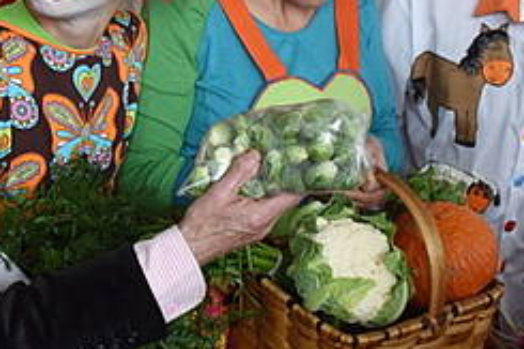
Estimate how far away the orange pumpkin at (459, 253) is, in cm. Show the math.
Edge pixels: (396, 241), (498, 242)
True size ≈ 17.5 cm
Size in the image = √((498 − 396)² + (242 − 241)²) = 102 px
Focal length ≈ 1250 px
Distance from the camera = focal length × true size / size in the image = 1250 × 17.5 / 102 = 214.5 cm
